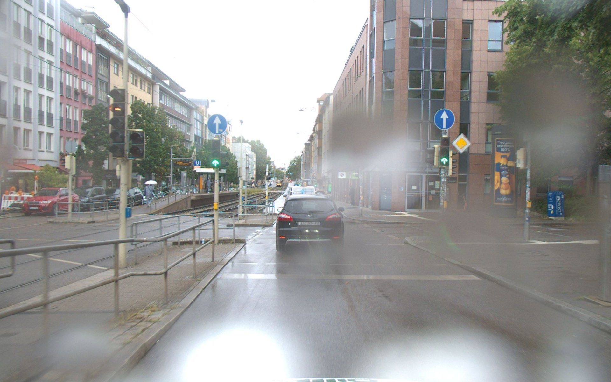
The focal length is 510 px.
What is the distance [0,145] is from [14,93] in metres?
3.83

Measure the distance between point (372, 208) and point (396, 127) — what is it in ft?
19.3

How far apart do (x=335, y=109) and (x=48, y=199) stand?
1730 inches

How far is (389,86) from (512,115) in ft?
42.0

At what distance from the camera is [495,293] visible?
7940 mm

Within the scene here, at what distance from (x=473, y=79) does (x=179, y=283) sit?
30411 millimetres

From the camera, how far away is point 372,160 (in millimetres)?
37969

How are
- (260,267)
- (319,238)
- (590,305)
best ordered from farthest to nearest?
(319,238) > (260,267) > (590,305)

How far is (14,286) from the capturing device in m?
8.82

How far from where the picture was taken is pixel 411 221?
2577cm

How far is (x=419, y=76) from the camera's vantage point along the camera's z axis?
37503 mm

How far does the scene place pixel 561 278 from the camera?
8.70 meters

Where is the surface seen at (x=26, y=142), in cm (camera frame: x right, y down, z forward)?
(-2238, -340, 4057)

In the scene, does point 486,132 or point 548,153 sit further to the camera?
point 486,132

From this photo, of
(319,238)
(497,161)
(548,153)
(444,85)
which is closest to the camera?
(319,238)

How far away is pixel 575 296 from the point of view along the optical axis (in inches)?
283

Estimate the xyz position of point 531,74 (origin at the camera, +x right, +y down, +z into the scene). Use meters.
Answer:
(12.25, -5.99, 28.50)

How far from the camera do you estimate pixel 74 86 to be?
49474 millimetres

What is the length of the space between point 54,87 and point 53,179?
11643 millimetres

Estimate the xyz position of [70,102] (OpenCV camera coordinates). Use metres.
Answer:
(-22.75, -7.67, 48.62)

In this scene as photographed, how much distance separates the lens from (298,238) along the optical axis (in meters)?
12.5

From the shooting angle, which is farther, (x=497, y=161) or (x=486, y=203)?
(x=486, y=203)

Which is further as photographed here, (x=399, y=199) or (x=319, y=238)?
(x=399, y=199)
